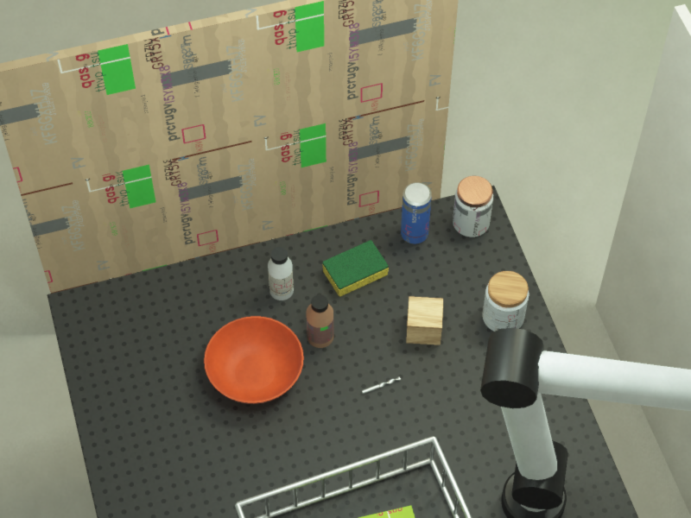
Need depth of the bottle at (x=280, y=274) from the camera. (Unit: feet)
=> approx. 9ft
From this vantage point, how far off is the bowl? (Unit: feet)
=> approx. 9ft
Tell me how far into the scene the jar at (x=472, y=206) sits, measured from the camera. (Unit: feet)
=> approx. 9ft
